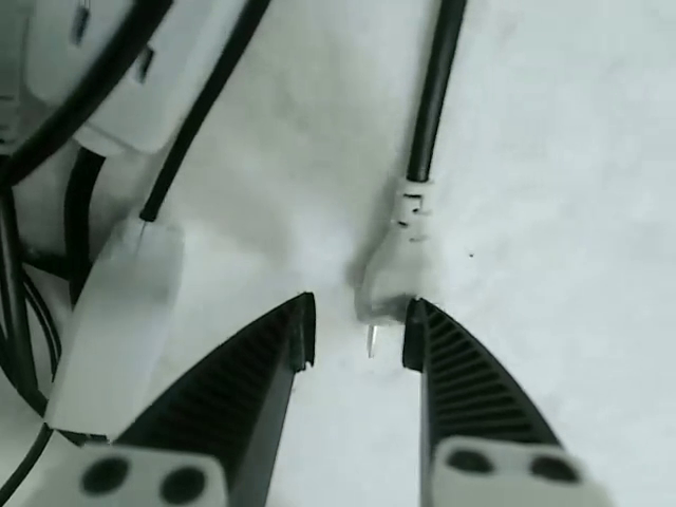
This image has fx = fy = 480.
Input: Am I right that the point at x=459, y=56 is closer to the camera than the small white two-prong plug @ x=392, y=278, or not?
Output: yes
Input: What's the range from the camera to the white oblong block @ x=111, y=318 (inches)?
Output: It's 4.5 inches away.
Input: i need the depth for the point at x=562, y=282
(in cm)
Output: Looks like 12.6 centimeters.
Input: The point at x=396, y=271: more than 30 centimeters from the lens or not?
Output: no
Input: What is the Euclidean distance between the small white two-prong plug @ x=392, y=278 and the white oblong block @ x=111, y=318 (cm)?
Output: That's roughly 7.1 centimeters.
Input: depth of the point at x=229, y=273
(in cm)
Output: 13.2 centimeters.
